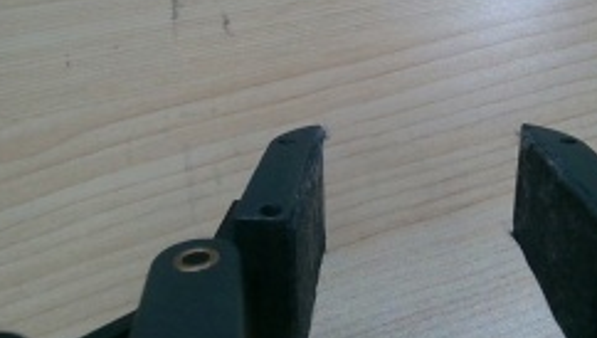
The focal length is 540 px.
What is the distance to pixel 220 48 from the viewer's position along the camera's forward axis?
0.218m

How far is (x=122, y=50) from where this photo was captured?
8.79 inches

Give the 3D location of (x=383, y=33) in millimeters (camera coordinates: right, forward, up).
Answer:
(35, 213, 55)

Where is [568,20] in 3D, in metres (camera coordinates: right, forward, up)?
(0.112, 0.207, 0.061)

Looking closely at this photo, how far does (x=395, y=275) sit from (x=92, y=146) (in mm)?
113

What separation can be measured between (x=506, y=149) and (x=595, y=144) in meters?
0.030

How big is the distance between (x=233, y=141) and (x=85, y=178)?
0.049 meters

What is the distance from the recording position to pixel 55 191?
18.4 centimetres

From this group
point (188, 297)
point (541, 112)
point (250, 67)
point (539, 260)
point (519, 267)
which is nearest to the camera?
point (188, 297)

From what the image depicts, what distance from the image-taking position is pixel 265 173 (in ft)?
0.288

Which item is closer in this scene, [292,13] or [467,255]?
[467,255]

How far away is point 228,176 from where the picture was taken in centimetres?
17.9

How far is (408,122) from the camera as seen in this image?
0.605 feet

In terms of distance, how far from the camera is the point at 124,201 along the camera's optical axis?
17.9cm

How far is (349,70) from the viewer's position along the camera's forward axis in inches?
8.00

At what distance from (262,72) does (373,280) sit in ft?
0.310

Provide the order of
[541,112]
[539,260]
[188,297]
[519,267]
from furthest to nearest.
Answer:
[541,112]
[519,267]
[539,260]
[188,297]

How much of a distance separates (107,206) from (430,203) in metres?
0.101

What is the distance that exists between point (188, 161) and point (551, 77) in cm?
13.5

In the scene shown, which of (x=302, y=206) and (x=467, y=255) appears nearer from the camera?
(x=302, y=206)

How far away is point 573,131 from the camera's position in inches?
6.83

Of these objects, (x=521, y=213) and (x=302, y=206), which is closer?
(x=302, y=206)

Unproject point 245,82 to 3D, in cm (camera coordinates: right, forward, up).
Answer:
(-1.9, 20.5, 3.3)
